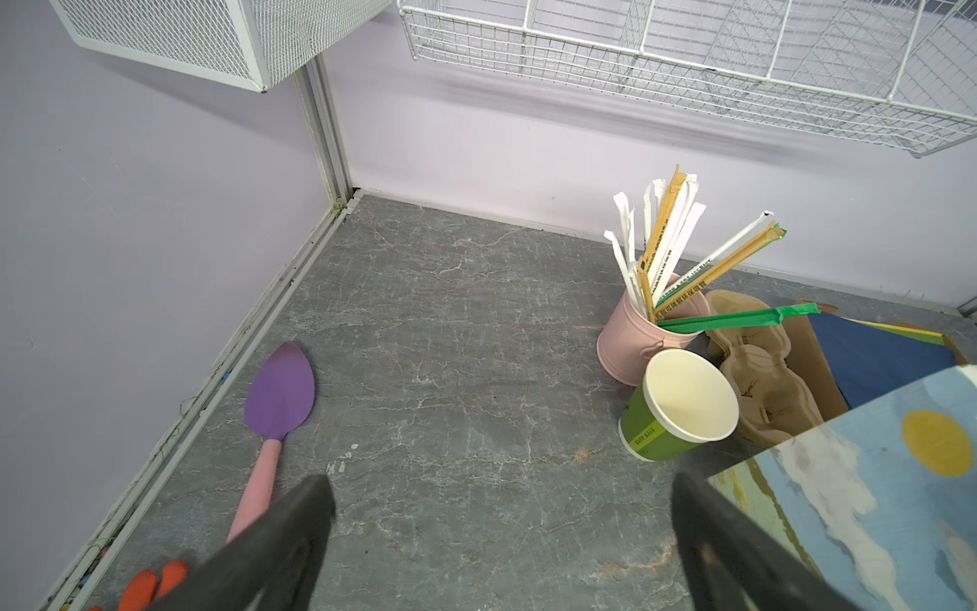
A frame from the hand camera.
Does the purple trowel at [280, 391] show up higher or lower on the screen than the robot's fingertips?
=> higher
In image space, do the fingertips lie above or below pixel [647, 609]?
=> above
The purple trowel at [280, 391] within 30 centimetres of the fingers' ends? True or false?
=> false
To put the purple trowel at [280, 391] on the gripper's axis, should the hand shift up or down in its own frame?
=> down
